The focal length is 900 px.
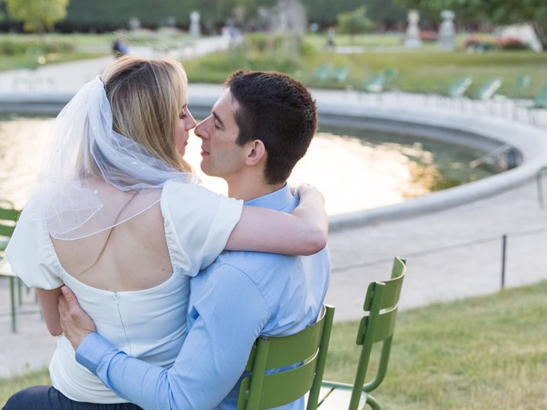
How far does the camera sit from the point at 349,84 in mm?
22571

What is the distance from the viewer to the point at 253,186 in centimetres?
222

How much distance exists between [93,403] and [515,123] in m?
13.6

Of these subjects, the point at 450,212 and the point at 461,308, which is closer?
the point at 461,308

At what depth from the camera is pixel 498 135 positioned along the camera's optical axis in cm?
1483

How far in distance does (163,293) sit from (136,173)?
288 mm

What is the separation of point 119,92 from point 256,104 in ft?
1.06

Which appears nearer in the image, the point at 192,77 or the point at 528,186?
the point at 528,186

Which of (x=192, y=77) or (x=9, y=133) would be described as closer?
(x=9, y=133)

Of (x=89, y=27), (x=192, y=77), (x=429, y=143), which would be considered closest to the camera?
(x=429, y=143)

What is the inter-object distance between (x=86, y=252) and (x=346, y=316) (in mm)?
3788

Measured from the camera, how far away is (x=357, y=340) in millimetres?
2665

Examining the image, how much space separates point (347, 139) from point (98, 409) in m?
13.9

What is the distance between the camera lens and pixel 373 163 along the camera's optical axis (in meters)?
13.4

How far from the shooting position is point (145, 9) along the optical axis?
53.8m

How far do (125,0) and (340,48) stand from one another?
18.4 meters

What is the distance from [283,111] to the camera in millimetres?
2129

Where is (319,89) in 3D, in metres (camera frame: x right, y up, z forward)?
(1.14, 2.87, 22.33)

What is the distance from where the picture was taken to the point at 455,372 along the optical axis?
4201 millimetres

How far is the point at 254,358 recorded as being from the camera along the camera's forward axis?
2.12 metres

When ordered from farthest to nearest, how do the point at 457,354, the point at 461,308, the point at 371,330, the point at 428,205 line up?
the point at 428,205
the point at 461,308
the point at 457,354
the point at 371,330

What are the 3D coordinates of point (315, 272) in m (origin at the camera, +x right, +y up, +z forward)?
(0.11, -0.17, 2.30)

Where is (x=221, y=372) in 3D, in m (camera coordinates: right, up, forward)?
(-0.12, -0.38, 2.05)
